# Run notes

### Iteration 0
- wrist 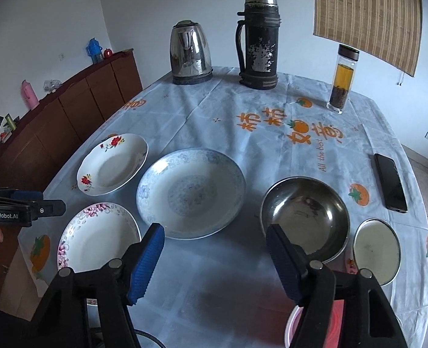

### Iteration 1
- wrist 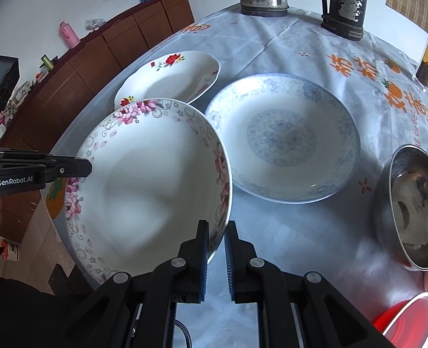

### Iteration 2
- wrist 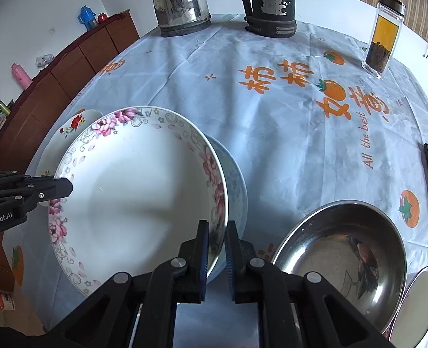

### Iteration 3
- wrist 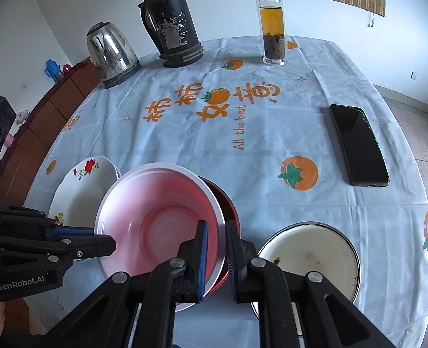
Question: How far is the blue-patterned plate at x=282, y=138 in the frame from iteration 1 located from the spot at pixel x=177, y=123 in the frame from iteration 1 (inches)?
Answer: 4.6 in.

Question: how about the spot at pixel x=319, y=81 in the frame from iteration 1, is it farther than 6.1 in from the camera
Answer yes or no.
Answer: Yes.

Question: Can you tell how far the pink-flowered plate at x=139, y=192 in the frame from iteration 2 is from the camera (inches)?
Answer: 6.3 in.

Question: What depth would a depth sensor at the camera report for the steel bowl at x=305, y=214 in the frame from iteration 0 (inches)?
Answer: 9.4 in.

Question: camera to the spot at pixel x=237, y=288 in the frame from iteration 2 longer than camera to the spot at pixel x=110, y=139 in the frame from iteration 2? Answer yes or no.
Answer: No.

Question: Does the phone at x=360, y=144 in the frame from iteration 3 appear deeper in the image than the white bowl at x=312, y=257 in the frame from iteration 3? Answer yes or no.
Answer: Yes.

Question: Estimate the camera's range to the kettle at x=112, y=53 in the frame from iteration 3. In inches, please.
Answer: 18.2 in.

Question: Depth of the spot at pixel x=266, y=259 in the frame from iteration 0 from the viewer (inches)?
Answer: 9.1 in.

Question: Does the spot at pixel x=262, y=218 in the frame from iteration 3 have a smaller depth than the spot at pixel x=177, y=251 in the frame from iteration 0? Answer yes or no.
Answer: Yes.

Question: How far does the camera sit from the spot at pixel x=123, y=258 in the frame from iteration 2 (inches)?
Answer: 5.5 in.

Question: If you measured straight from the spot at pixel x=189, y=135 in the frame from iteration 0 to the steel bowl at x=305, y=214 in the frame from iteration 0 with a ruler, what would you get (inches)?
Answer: 11.9 in.

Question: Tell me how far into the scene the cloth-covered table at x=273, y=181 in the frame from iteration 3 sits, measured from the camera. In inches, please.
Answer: 9.0 in.

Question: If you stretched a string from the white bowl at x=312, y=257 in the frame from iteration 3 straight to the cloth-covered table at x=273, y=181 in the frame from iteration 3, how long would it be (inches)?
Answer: 4.2 in.

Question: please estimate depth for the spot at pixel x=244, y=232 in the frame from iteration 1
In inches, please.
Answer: 6.7 in.

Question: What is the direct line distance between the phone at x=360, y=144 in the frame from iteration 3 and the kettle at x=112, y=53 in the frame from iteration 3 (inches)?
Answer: 28.0 in.

